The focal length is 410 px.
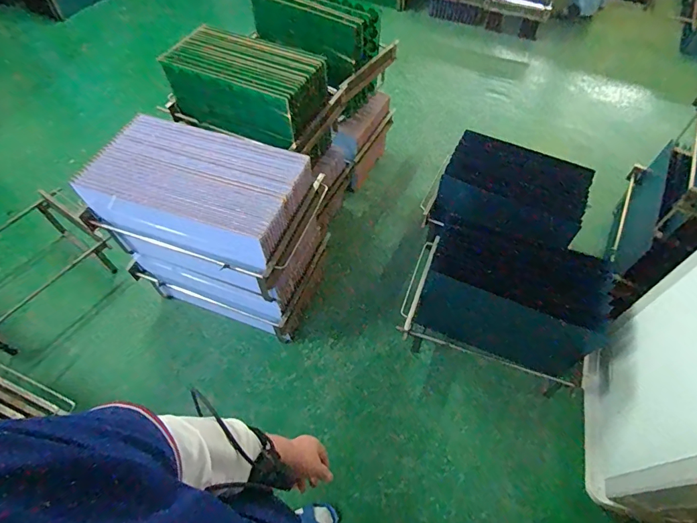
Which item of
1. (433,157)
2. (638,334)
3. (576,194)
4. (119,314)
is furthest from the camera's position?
(433,157)

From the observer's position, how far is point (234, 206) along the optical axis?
3.943 ft

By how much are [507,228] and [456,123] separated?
121.8 cm

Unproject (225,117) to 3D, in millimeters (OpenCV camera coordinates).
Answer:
(-469, -550, 1600)

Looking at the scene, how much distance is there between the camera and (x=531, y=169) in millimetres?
1640

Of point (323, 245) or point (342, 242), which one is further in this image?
point (342, 242)

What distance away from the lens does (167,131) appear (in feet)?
4.325

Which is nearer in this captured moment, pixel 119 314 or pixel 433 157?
pixel 119 314

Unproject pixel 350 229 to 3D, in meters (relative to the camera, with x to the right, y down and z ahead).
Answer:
(0.013, -0.150, 1.950)

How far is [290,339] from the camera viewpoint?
1670 millimetres

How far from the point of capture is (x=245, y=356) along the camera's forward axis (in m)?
1.644

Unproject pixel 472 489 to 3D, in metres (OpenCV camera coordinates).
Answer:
(0.422, 0.772, 1.391)

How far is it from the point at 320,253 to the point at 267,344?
41.8 centimetres

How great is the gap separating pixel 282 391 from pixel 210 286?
0.489 metres

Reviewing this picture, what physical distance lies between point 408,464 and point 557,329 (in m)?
0.730

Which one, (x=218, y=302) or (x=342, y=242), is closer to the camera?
(x=218, y=302)

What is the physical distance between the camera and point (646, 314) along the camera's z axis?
4.408 feet

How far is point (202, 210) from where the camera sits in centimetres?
121.5

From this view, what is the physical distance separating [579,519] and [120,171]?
1833 millimetres

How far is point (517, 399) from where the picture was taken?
1.511m

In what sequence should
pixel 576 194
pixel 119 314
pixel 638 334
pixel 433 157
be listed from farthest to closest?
pixel 433 157, pixel 119 314, pixel 576 194, pixel 638 334

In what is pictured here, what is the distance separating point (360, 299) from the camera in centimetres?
177.9

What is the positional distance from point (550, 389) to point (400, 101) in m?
2.010
